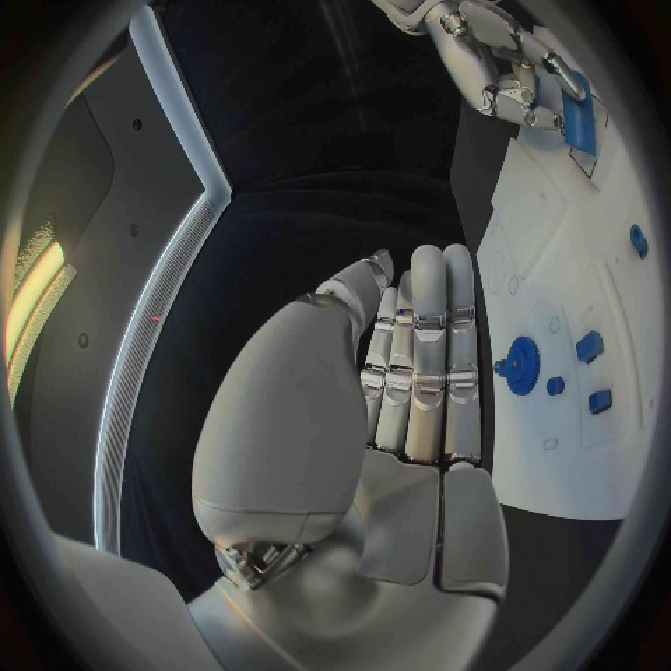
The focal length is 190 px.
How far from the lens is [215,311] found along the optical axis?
88.3 centimetres

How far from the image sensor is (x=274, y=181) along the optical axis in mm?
1255

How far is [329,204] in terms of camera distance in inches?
36.91

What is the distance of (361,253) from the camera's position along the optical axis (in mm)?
759

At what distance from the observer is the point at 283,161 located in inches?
45.72

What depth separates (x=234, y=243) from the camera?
3.498ft

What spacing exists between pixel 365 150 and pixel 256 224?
2.556ft

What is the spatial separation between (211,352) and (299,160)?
3.846ft

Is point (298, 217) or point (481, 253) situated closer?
point (481, 253)

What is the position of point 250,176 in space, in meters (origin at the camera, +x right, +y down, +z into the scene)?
(-0.761, -1.121, 1.336)

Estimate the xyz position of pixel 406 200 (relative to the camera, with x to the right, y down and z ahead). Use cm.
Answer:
(34.6, -54.9, 82.6)

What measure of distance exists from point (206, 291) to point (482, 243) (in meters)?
1.291

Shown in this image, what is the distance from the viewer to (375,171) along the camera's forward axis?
0.974 metres

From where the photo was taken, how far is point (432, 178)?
86.2 centimetres

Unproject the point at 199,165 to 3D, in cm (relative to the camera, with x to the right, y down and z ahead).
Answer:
(-118.8, -117.2, 110.8)

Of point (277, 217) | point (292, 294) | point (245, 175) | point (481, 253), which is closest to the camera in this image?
point (481, 253)

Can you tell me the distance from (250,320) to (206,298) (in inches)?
17.03

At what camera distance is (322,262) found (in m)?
0.793

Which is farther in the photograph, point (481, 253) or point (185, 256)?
point (185, 256)

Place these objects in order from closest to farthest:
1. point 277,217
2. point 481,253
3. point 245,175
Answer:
point 481,253
point 277,217
point 245,175

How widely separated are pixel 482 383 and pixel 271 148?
165.0cm

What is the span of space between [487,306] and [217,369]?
38.23 inches
